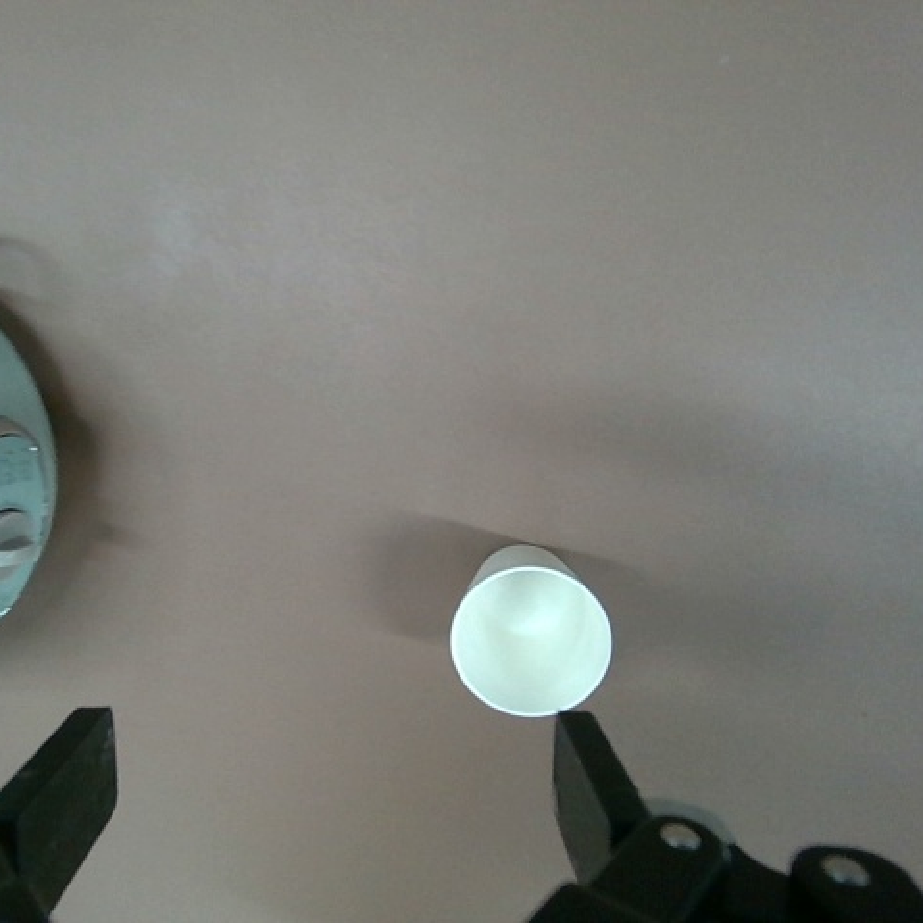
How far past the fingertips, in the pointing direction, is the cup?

24.0 cm

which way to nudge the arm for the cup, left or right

right

